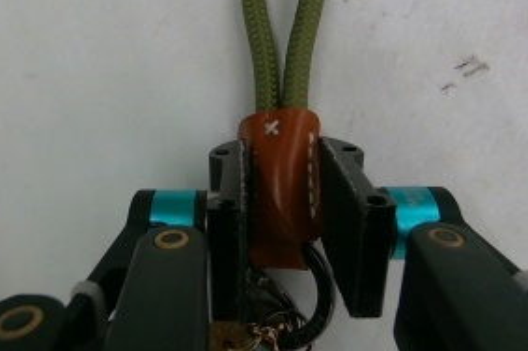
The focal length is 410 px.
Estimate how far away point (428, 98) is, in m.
0.116
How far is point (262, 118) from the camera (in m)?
0.095
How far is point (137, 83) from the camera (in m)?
0.122
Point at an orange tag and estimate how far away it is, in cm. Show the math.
Pixel: (280, 133)
Opposite edges: (278, 111), (284, 267)
Size in pixels = sqrt((284 - 278)^2 + (267 - 111)^2) = 156 px
Actual size: about 3.6 cm
Depth = focal length * actual size / size in pixels = 410 * 3.6 / 156 = 9.5 cm
